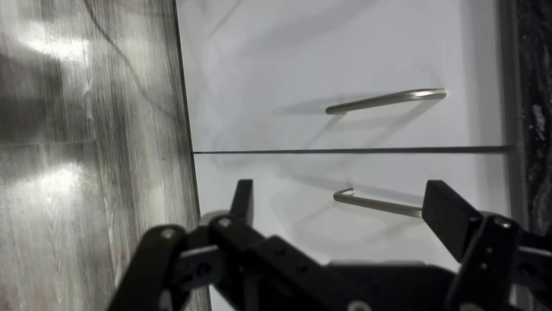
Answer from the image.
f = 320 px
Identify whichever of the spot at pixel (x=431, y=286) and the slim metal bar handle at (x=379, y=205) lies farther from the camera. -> the slim metal bar handle at (x=379, y=205)
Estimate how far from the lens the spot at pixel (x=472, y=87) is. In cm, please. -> 21.8 centimeters
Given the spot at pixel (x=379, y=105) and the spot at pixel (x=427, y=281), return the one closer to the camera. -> the spot at pixel (x=427, y=281)
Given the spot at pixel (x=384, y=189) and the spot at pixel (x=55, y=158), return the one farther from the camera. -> the spot at pixel (x=55, y=158)
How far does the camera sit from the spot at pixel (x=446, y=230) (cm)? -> 13.9 centimeters
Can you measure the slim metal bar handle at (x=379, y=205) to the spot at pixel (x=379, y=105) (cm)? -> 9.3 centimeters
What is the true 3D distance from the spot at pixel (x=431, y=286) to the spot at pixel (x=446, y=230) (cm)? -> 6.1 centimeters
